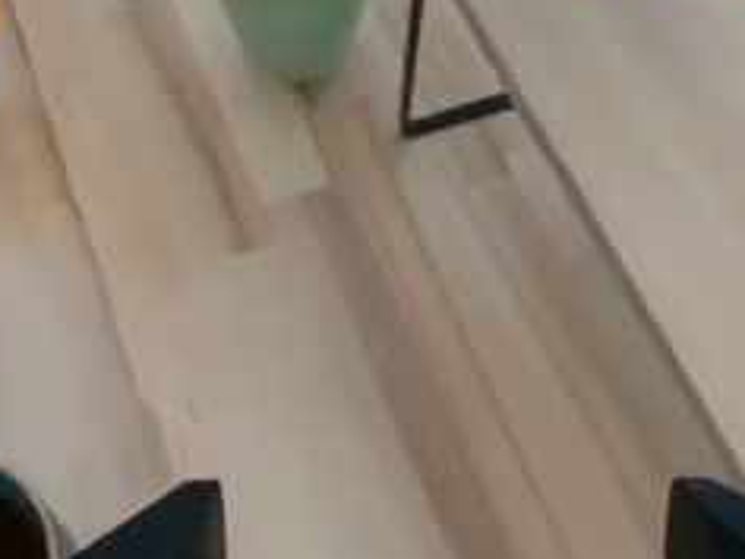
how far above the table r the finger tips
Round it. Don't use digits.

thirty-seven centimetres

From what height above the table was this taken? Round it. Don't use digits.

forty-seven centimetres

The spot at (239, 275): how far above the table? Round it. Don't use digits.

zero centimetres

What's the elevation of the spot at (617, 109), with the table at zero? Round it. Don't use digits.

fifteen centimetres

